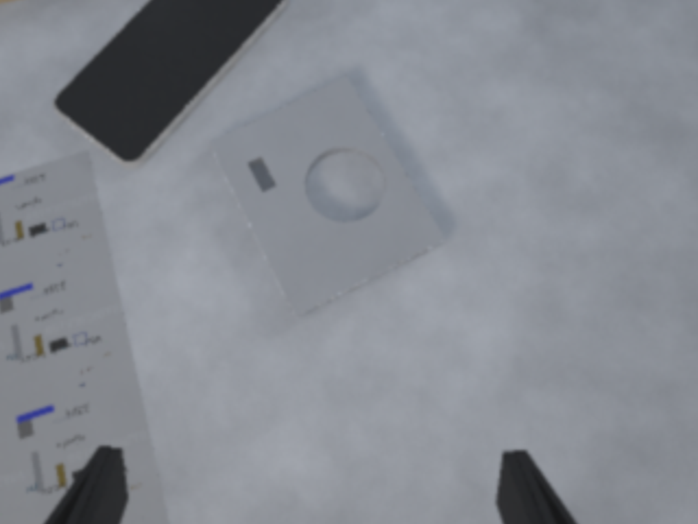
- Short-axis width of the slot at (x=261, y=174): 9 mm
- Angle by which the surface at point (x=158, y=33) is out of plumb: 90°
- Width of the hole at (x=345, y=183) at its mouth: 44 mm
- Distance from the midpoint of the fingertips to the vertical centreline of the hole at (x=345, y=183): 135 mm
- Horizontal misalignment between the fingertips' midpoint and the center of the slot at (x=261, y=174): 147 mm
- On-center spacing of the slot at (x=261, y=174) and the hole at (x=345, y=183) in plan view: 46 mm
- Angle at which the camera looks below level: 76°
